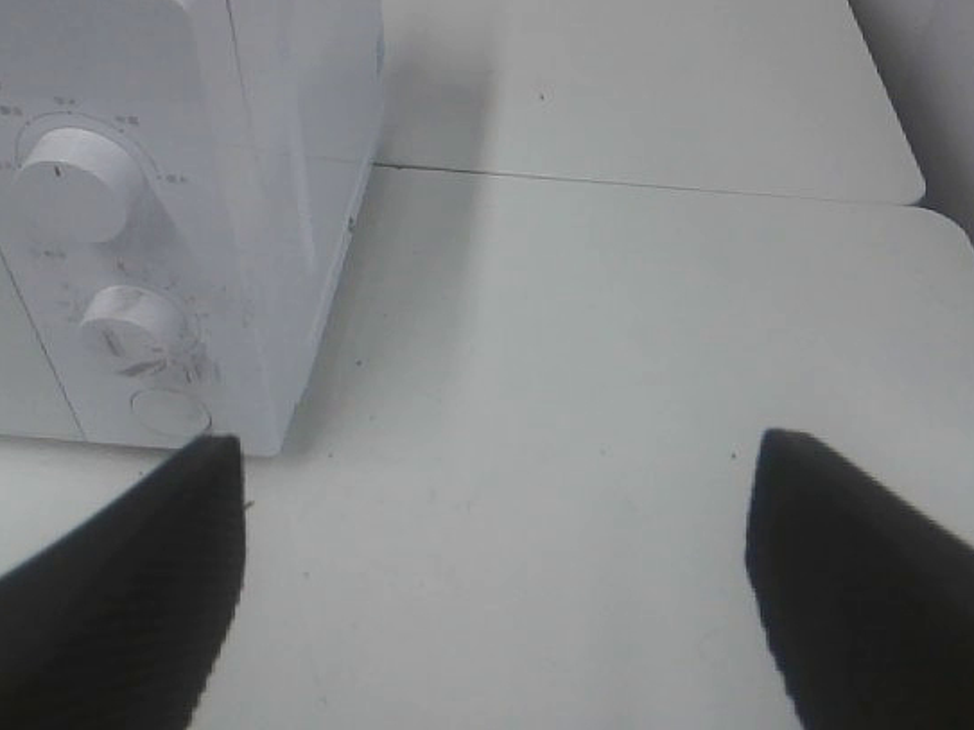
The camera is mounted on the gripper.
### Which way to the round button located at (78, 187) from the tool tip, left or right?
From what I can see, left.

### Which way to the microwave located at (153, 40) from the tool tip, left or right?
From what I can see, left.

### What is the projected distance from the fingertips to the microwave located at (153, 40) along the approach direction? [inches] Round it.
7 inches.

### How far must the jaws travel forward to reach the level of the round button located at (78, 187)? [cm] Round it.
Around 19 centimetres to go.

